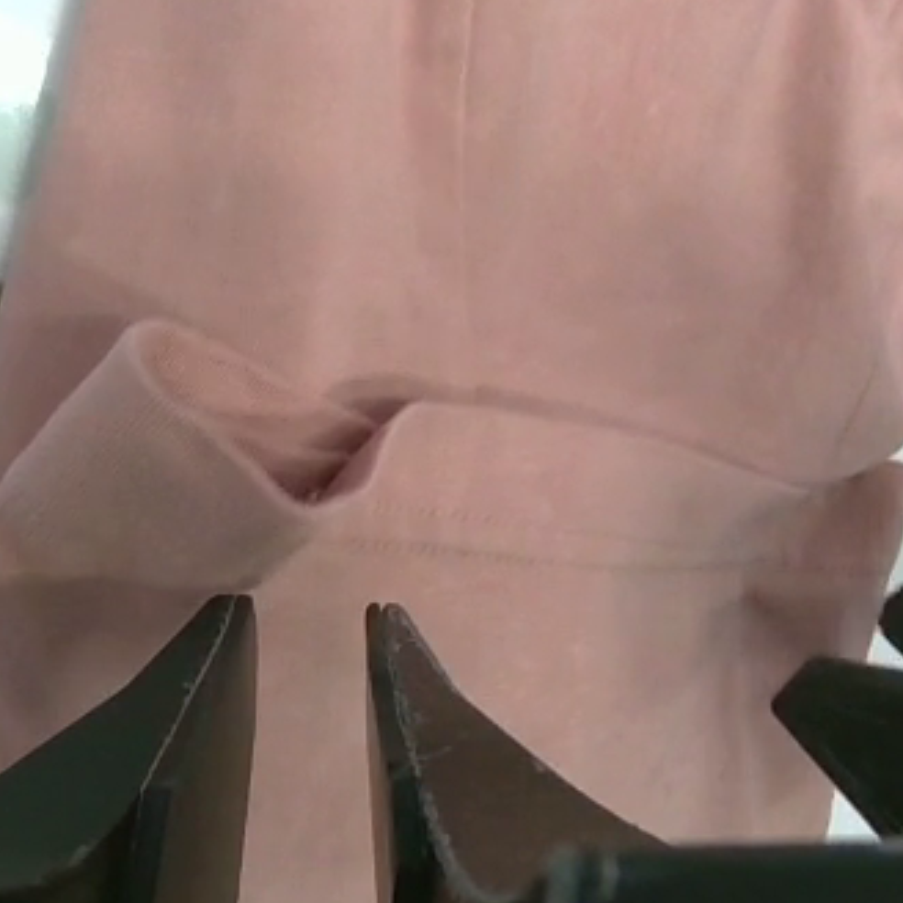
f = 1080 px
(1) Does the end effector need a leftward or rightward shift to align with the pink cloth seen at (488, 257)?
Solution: Right
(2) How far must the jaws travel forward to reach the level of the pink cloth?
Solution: 56 mm
